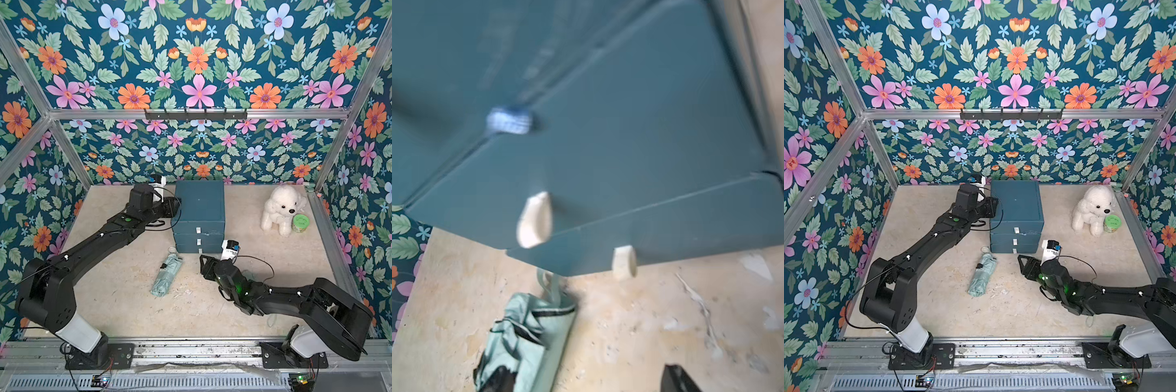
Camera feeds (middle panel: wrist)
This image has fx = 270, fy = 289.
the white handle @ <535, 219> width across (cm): 1.5
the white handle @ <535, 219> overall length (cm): 2.4
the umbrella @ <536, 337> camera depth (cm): 21.2
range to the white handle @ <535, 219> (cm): 12.0
